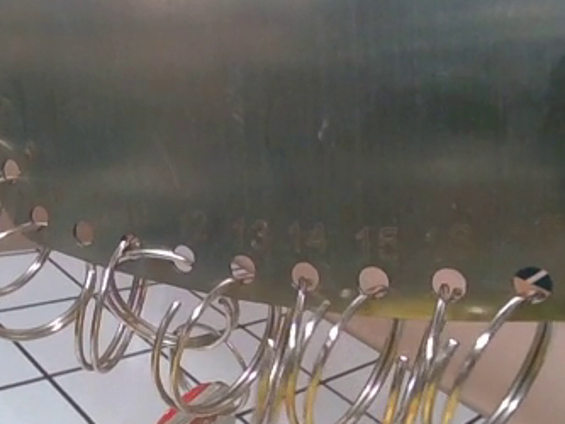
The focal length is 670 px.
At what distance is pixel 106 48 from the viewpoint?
95 mm

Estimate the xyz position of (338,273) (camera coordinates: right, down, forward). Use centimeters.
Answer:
(0.8, 0.9, 9.3)

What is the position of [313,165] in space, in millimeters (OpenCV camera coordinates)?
(4, -6, 89)

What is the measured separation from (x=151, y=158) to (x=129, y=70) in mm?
13

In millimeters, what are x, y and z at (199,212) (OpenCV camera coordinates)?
(-12, 0, 98)

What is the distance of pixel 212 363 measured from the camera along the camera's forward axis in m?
0.544

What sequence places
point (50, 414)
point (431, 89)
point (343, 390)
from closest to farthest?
point (431, 89) < point (50, 414) < point (343, 390)

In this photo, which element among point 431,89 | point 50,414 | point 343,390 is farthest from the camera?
point 343,390

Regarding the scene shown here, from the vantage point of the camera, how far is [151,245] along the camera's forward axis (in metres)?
0.102

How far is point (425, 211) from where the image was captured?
85 mm

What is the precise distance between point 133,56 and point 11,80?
0.072 ft

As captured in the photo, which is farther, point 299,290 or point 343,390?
point 343,390

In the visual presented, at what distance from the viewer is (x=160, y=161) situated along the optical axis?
3.81 inches

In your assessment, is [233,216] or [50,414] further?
[50,414]

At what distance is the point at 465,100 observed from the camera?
81 mm

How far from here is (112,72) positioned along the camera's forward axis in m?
0.095

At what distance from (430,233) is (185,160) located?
0.035m

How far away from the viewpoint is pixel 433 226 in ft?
0.280

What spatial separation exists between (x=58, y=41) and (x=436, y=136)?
0.056 m

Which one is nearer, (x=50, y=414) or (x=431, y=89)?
(x=431, y=89)

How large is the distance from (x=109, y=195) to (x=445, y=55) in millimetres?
52

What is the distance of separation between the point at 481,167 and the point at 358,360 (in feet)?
1.822

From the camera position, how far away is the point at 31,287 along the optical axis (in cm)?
58.8
